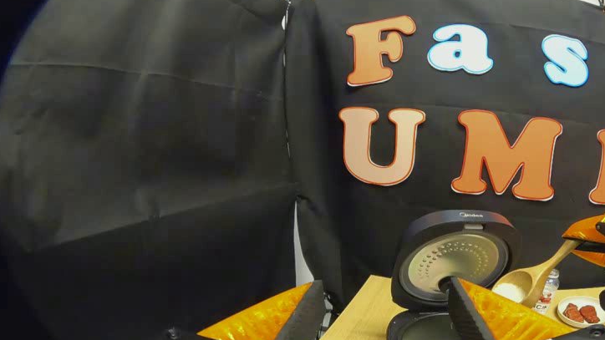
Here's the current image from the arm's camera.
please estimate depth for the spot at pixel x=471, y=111 0.659 m.
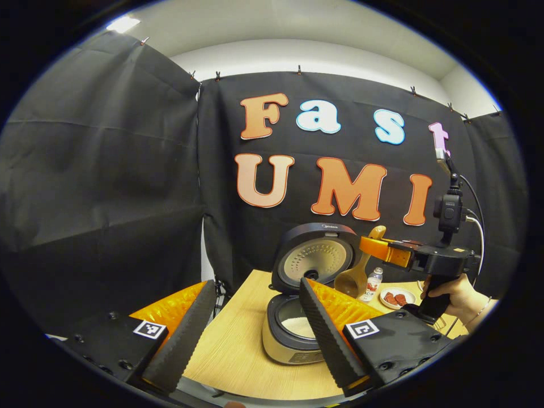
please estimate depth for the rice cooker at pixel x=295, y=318 0.432 m.
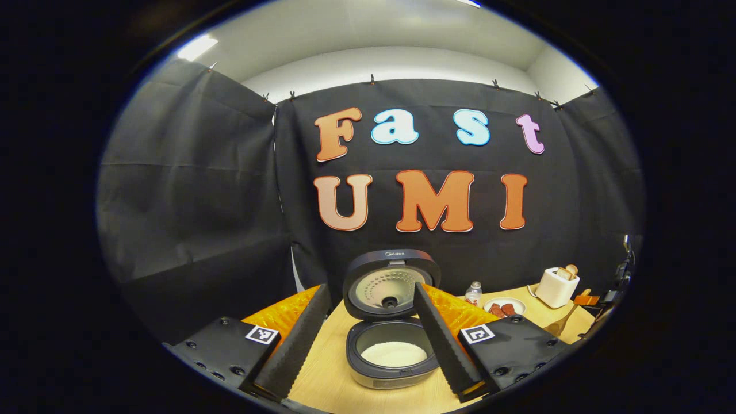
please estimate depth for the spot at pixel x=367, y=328 0.366 m.
